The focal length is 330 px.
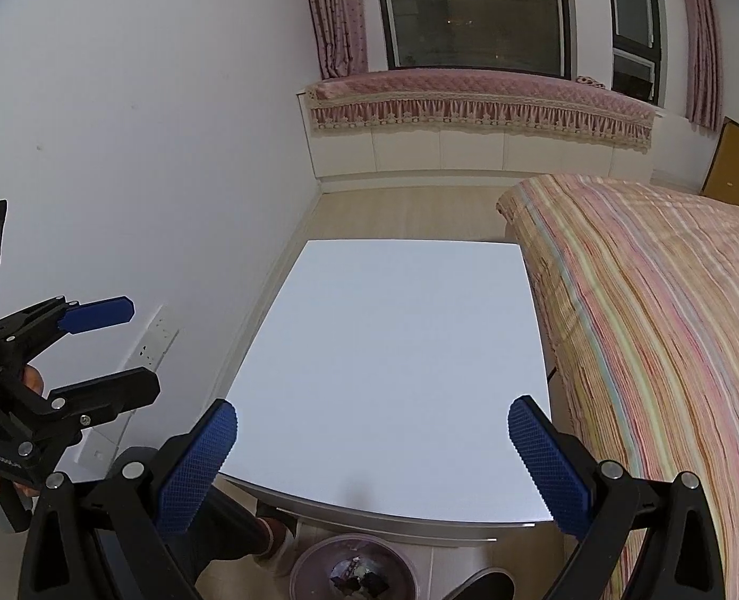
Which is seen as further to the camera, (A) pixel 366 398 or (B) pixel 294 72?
(B) pixel 294 72

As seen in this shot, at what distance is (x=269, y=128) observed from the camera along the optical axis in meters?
1.17

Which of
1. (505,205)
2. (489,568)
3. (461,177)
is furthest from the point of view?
(461,177)

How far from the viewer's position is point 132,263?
576 mm

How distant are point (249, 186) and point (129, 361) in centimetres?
75.0

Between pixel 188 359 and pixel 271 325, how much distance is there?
505 millimetres

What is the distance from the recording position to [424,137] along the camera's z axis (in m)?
1.52

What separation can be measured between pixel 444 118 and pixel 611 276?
4.079 feet

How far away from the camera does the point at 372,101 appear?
4.584 ft

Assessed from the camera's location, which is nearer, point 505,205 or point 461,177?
point 505,205

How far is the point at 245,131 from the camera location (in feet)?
3.28

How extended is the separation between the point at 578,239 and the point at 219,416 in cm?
74.6

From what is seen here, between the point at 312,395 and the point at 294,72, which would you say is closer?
the point at 312,395

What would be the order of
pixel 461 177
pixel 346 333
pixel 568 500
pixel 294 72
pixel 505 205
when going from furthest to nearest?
pixel 461 177, pixel 294 72, pixel 505 205, pixel 346 333, pixel 568 500

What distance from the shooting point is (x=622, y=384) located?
14.63 inches

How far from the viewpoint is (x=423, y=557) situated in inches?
21.03

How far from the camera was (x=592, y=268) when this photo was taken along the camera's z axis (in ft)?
1.79

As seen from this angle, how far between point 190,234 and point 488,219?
1241 mm

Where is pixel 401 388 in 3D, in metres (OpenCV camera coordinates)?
(0.032, 0.089, 0.323)

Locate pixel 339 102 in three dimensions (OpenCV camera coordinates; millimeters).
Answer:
(-150, -987, 1413)

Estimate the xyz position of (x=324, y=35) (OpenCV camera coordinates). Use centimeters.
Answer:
(-28.2, -167.1, 154.8)

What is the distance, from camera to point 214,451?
0.09m

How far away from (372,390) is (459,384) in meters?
0.09
